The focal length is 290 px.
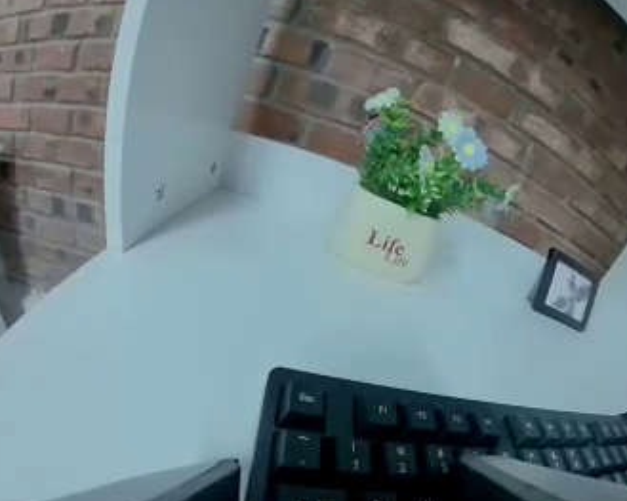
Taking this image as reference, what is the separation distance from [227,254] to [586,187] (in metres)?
0.62

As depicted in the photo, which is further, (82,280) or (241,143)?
(241,143)

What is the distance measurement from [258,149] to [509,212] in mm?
431

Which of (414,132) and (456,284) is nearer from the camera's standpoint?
(456,284)

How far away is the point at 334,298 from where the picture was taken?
9.59 inches

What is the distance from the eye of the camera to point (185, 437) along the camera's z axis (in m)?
0.11

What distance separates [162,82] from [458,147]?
22.4 cm

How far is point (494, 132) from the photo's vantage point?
41.2 centimetres

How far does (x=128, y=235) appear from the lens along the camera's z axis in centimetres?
21.3

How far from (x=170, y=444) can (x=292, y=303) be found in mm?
133

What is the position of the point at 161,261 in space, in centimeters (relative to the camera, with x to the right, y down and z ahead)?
(-11.9, 0.5, 21.7)

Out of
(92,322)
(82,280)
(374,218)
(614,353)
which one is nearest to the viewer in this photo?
(92,322)

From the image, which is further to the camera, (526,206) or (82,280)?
(526,206)

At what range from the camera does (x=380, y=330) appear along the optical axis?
0.22 metres

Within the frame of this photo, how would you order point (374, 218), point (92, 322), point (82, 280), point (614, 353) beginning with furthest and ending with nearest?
point (614, 353), point (374, 218), point (82, 280), point (92, 322)

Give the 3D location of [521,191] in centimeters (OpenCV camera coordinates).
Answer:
(36.0, -12.1, 44.2)

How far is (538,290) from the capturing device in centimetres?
39.6

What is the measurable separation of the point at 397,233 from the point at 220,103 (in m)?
0.24

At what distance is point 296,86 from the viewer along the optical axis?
0.42 metres

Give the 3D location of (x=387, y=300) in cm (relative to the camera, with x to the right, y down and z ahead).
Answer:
(7.1, 4.6, 26.6)

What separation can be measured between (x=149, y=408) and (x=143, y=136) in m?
0.18

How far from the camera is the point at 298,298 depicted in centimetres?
22.9

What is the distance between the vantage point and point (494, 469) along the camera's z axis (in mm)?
65
